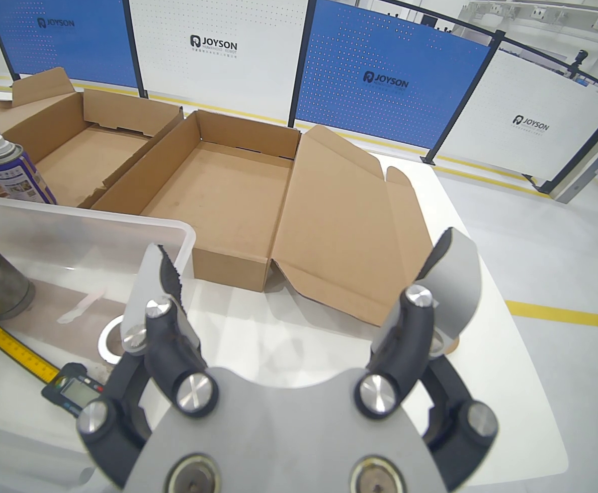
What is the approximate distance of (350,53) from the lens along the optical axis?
183.2cm

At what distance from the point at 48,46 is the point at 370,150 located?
3247 mm

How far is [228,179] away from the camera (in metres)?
0.42

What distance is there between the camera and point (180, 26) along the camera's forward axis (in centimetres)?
175.9

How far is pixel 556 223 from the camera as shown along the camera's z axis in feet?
6.66

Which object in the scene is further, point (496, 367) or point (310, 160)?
point (310, 160)

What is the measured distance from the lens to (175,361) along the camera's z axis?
6.5 cm

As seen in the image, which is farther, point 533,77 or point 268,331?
point 533,77

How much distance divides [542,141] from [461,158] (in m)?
0.72

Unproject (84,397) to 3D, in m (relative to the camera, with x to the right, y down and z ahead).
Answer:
(-0.181, 0.129, 0.190)

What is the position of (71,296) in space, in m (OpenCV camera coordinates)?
(-0.254, 0.057, 0.251)

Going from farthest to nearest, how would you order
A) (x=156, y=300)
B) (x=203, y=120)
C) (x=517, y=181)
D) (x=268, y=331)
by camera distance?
(x=517, y=181)
(x=203, y=120)
(x=268, y=331)
(x=156, y=300)

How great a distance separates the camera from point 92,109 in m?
0.42

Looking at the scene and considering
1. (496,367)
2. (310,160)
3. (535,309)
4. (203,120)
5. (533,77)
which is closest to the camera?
(496,367)

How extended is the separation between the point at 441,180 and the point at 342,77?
1.25m

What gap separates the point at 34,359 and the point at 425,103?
8.791ft

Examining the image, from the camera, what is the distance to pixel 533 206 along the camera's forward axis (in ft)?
7.01

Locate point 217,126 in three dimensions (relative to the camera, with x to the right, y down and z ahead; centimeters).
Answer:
(-16.1, -23.8, 45.7)

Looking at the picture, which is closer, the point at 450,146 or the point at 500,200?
the point at 500,200

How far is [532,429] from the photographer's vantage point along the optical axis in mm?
259

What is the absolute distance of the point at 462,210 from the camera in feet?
6.11

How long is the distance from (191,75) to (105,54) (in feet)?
2.69

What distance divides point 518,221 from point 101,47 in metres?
3.91
